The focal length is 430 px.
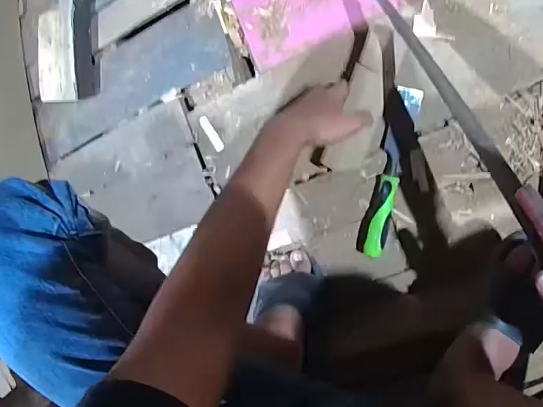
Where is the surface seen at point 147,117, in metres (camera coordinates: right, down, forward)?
(-0.230, -0.145, 0.753)

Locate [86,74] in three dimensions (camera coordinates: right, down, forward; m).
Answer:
(-0.374, -0.228, 0.763)

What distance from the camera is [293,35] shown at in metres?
0.616

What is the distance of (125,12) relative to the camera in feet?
2.338

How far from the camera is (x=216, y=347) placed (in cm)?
30.6

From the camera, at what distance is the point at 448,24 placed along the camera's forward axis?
1.752 feet

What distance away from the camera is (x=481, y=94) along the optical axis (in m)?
0.547

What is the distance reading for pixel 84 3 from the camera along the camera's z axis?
705 mm

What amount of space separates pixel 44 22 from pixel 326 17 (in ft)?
1.826

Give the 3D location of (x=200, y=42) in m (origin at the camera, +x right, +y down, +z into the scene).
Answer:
(-0.128, -0.261, 0.685)

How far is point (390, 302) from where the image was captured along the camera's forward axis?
0.679 meters

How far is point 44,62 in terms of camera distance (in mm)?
730

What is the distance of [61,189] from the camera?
33.8cm
